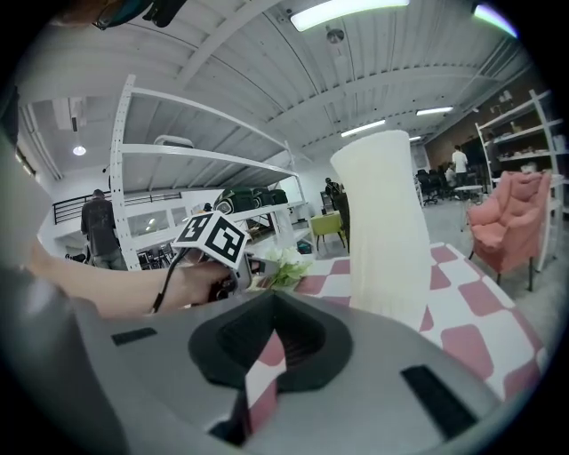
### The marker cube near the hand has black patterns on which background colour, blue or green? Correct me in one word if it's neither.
White

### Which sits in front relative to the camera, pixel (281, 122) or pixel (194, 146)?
Pixel (194, 146).

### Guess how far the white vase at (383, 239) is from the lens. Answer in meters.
0.09 meters.

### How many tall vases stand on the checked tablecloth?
One

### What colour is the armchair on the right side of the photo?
Pink

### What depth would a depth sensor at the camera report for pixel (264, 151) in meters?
1.76 meters.

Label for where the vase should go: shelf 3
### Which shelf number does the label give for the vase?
Shelf 3

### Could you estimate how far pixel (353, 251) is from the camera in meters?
0.12 meters.

